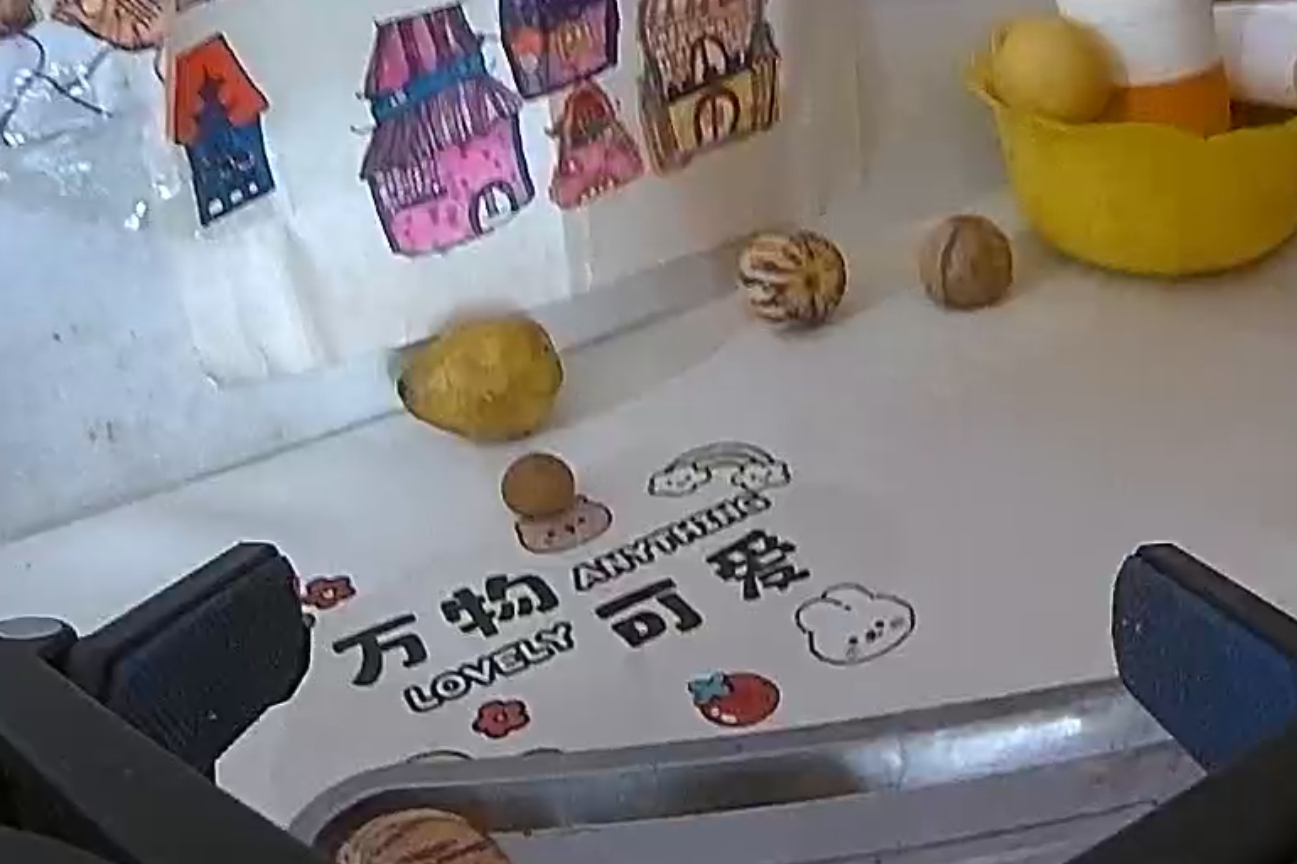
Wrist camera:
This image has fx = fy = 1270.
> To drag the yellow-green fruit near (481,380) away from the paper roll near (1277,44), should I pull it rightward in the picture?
no
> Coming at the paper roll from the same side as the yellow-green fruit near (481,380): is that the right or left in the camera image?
left
